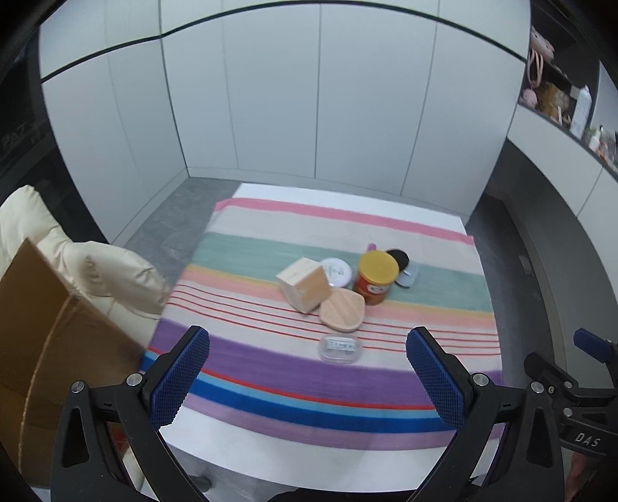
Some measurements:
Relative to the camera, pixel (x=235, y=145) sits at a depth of 120 centimetres.
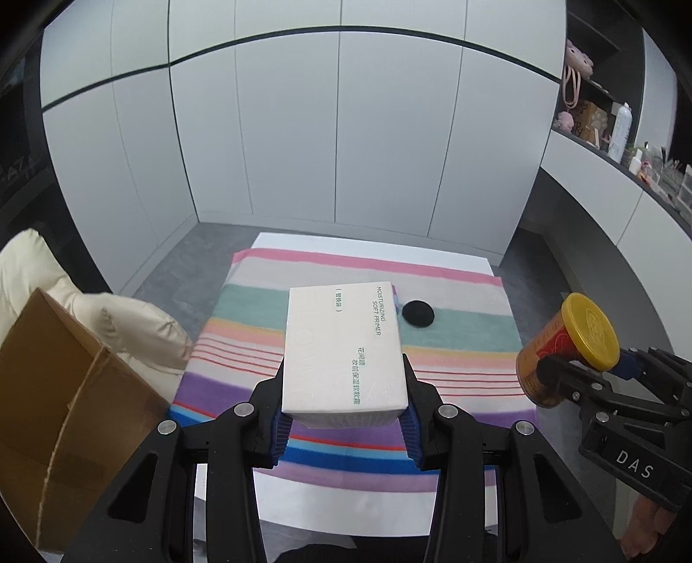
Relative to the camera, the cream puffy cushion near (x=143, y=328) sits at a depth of 33 centimetres.
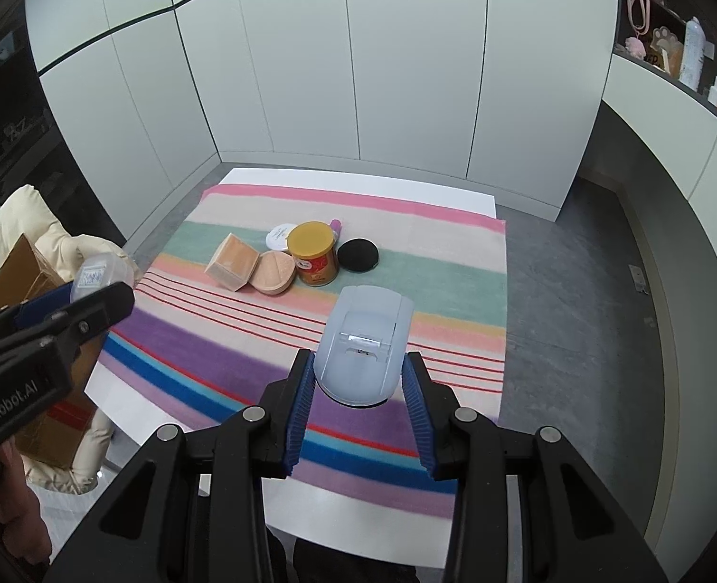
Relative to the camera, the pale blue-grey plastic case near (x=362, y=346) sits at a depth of 12 centimetres.
